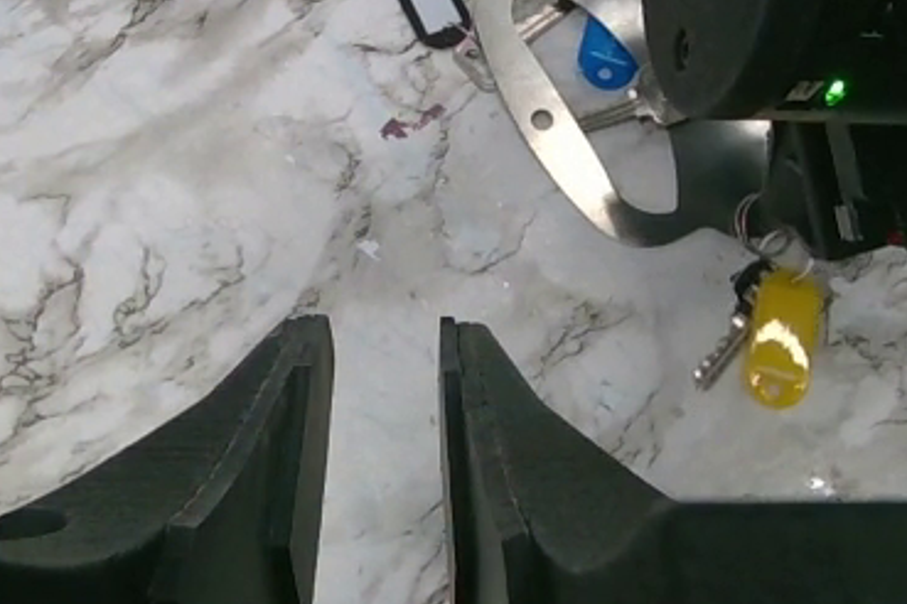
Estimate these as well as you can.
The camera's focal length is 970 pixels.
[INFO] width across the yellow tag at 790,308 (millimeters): 23
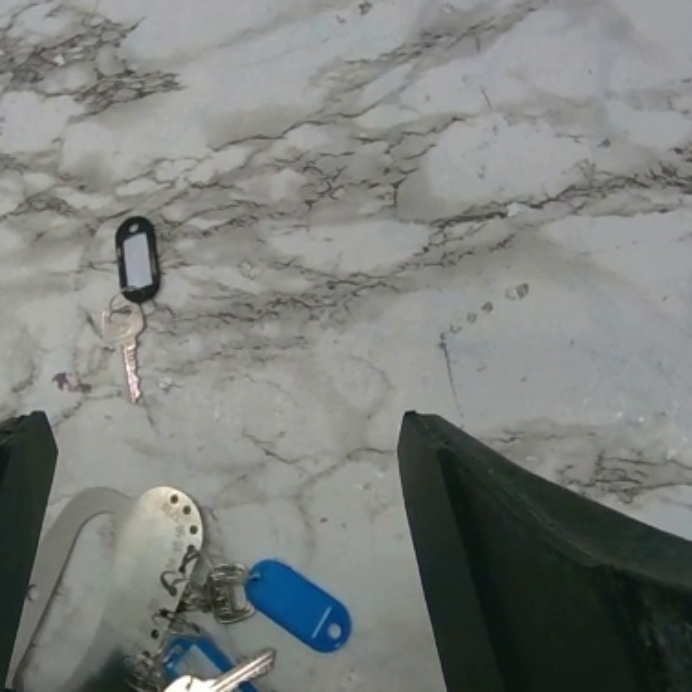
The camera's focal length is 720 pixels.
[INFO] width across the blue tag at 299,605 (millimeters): 22
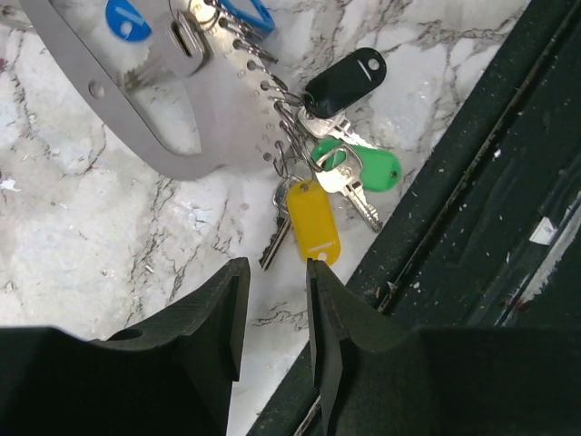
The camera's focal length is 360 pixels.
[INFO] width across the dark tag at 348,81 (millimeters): 21
